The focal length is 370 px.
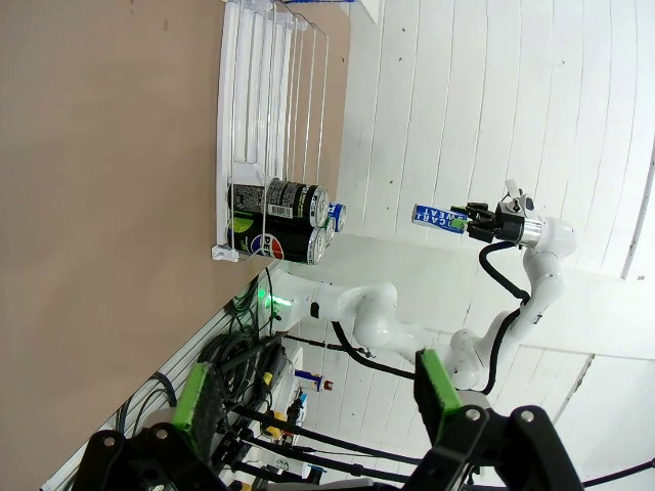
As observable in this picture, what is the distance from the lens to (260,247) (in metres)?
0.508

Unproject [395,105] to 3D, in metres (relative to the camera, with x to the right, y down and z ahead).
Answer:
(0.388, -0.789, 1.911)

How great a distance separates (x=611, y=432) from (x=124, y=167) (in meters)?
3.662

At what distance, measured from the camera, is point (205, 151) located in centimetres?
45.0

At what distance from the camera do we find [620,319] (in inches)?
74.83

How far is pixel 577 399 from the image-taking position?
2192 millimetres

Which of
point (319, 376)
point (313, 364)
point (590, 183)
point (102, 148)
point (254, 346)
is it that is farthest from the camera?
point (313, 364)

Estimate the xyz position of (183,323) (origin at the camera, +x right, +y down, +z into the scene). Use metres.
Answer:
(-0.192, 0.101, 0.472)

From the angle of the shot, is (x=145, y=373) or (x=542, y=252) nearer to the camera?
(x=145, y=373)

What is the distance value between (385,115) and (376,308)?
1300 millimetres

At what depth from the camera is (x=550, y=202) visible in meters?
1.853

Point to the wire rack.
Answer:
(269, 102)

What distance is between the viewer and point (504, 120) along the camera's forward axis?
179.0cm

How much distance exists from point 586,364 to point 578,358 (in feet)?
0.354

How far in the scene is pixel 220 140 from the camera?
0.469 m

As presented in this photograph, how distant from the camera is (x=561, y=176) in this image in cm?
179.4

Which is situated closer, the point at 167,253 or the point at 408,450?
the point at 167,253

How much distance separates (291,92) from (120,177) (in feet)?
1.452
